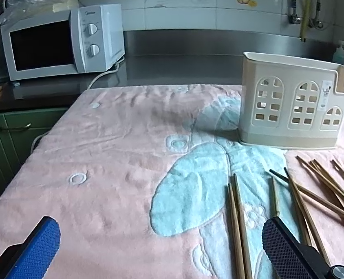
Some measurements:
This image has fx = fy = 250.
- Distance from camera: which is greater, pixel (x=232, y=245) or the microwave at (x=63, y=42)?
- the microwave at (x=63, y=42)
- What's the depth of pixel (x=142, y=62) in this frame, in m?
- approximately 1.011 meters
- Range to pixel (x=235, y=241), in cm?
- approximately 24.5 centimeters
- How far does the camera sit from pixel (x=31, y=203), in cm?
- approximately 28.7 centimeters
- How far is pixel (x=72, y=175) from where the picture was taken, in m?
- approximately 0.342 meters
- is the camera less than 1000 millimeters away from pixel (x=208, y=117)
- yes
